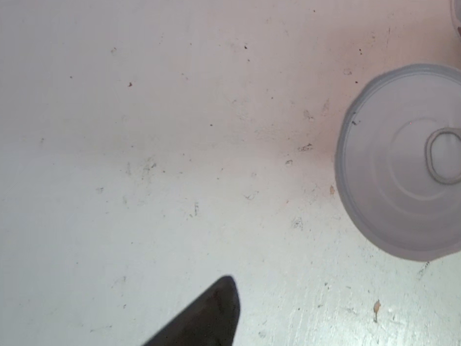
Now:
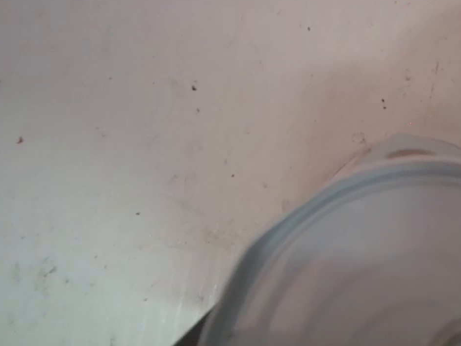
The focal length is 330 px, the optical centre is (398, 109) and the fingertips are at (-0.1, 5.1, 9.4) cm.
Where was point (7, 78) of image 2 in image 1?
[121, 46]
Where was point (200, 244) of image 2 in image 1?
[252, 140]
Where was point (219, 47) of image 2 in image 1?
[260, 23]
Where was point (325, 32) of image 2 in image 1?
[324, 12]
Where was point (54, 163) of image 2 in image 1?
[154, 97]
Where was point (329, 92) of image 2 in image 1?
[328, 46]
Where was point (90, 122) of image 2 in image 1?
[178, 70]
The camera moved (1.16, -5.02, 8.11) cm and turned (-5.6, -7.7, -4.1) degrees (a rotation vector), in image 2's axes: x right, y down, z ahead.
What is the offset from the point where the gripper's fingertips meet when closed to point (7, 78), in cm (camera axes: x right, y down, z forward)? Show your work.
Match in image 1: (121, 46)
Lens distortion: small
Corrected for the turn = (121, 46) rotated by (5.6, 7.7, 4.1) degrees = (189, 3)
Disparity in x = 189 - 7 = 182 px
Pixels from centre = 189 - 398 = -209 px
Depth = (focal length * move right - pixels from centre * move ahead) / disparity = (330 * 1.16 - (-209) * 8.11) / 182 = (382.8 - (-1694.99)) / 182 = 2077.79 / 182 = 11.4 cm
Right of the camera = (x - centre x) * depth / focal length = (7 - 398) * 11.4 / 330 = -13.5 cm
Down from the camera = (y - centre y) * depth / focal length = (78 - 109) * 11.4 / 330 = -1.1 cm
Offset = (right, down, depth) - fingertips = (-13.5, -1.1, 11.4) - (-0.1, 5.1, 9.4) = (-13.4, -6.2, 2.0) cm
If I closed now, would that point be between the fingertips? no
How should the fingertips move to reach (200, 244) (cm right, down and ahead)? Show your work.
Match in image 1: (252, 140)
Lens distortion: small
Corrected for the turn = (252, 140) rotated by (5.6, 7.7, 4.1) degrees = (302, 98)
Disparity in y = 98 - 244 = -146 px
Pixels from centre = 98 - 109 = -11 px
Depth = (focal length * move down - pixels from centre * move ahead) / disparity = (330 * (-5.02) - (-11) * 8.11) / (-146) = (-1656.6 - (-89.21)) / (-146) = -1567.39 / (-146) = 10.7 cm
Right of the camera: about -6.4 cm
Down from the camera: about 4.1 cm
Offset = (right, down, depth) - fingertips = (-6.4, 4.1, 10.7) - (-0.1, 5.1, 9.4) = (-6.3, -1.0, 1.3) cm
If I closed now, would that point be between the fingertips? no
